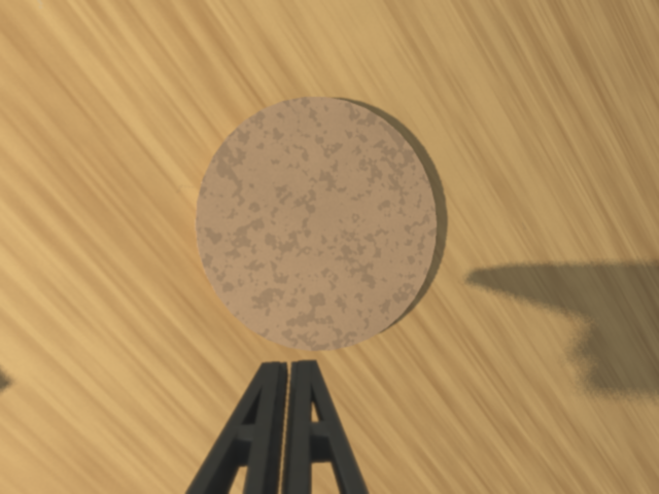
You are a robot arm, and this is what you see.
Is it more than 29 centimeters from the camera to the coaster at 315,223? Reply YES or NO.

NO.

If you measured straight from the surface at 533,438 to the coaster at 315,223 with a ruler, what would you get (cm)? Digits only.

13.7

Between the surface at 320,277 and the surface at 576,113, what's closest to the camera?

surface at 320,277

Compute the norm of the vector from the surface at 78,328 to the surface at 365,62. In cm, please. Digits only.

12.9

depth from camera for the surface at 365,62
In cm, please. Digits only.

15.2

Compute the depth of the surface at 463,460 in camera coordinates. In cm, please. Digits only.

17.1

Find the distance between the surface at 144,11 and the camera. In cm, please. Digits only.

12.8

